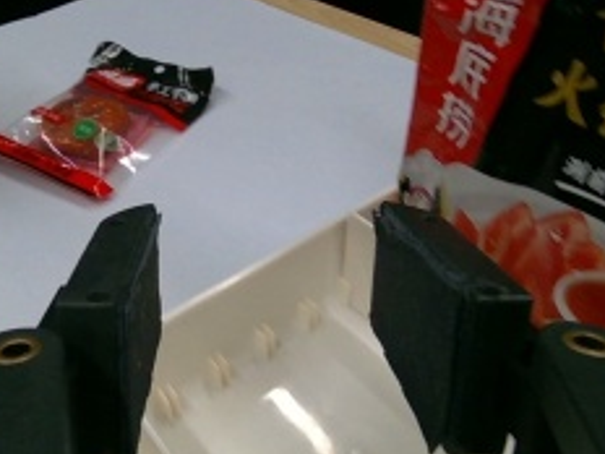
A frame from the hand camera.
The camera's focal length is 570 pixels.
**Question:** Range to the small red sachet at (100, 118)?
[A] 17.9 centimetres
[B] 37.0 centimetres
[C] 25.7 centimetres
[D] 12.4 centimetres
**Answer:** B

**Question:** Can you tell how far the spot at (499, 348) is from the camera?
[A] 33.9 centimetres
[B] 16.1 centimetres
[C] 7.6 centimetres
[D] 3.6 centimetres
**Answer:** C

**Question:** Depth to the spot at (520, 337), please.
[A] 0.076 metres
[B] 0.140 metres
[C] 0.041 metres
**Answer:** A

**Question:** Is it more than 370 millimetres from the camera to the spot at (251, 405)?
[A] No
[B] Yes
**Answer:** A

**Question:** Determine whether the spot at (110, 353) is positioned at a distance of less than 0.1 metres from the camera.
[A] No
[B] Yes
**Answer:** B

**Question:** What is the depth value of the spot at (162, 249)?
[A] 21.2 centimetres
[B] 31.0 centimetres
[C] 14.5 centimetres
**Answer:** B

